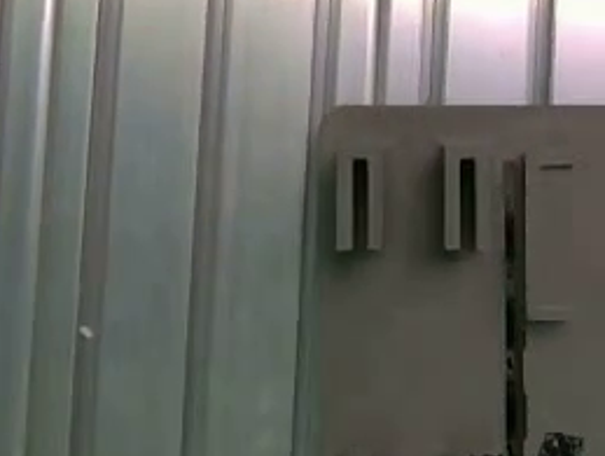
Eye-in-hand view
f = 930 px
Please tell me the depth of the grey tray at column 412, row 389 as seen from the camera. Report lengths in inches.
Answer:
13.2 in
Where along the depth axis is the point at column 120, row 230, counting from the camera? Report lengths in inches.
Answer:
13.8 in
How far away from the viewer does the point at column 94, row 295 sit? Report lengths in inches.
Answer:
13.9 in
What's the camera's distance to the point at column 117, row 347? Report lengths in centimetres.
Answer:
35.4 cm
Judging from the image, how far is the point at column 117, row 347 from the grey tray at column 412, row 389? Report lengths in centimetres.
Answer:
10.6 cm
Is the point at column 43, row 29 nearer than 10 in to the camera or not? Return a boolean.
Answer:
false
